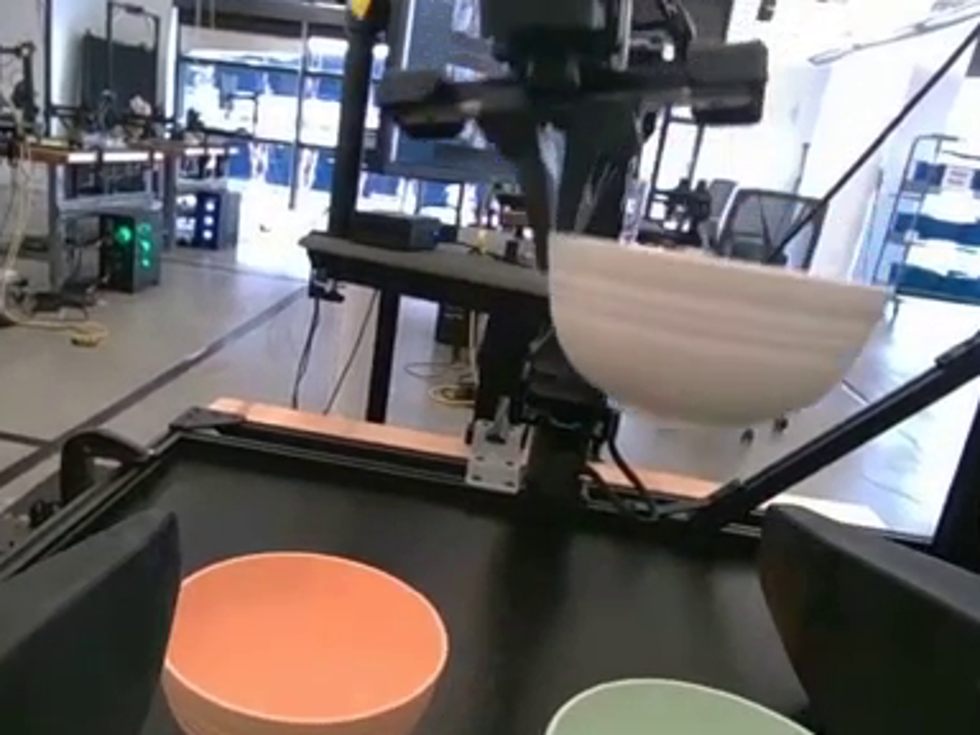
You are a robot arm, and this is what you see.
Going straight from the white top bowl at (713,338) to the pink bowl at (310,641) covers 0.288 m.
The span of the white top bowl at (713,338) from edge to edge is 0.068 m.
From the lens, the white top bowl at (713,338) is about 0.315 m away.
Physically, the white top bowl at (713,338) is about 0.116 m in length.
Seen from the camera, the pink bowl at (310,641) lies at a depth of 0.479 m.
